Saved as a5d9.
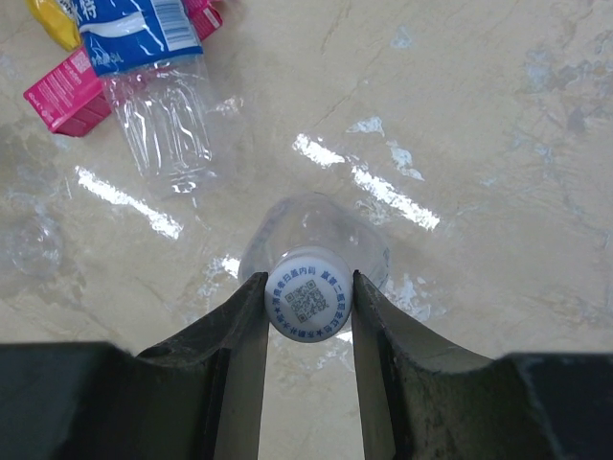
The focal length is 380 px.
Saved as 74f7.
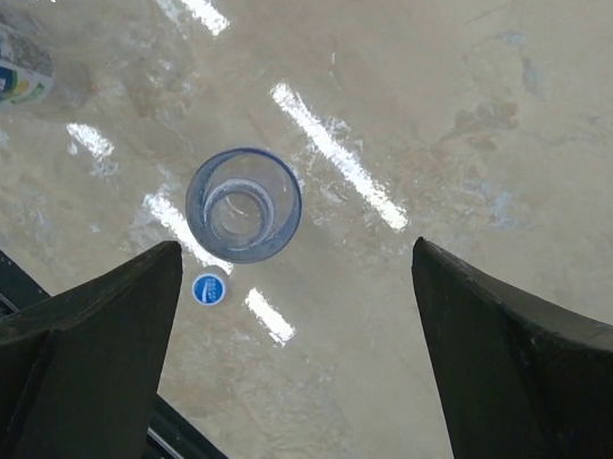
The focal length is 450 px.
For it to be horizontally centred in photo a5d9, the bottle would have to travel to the right.
